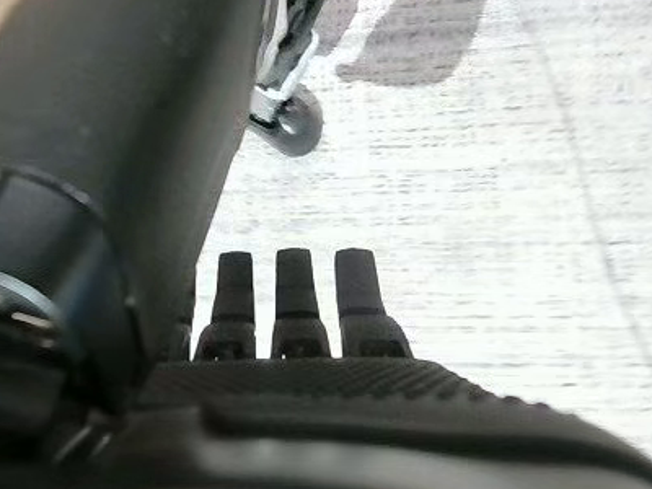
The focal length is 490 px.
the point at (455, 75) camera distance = 0.579 m
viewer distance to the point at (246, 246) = 0.559 m
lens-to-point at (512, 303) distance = 0.576 m
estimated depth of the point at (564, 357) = 0.579 m
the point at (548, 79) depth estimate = 0.584 m
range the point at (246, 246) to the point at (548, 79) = 0.368 m
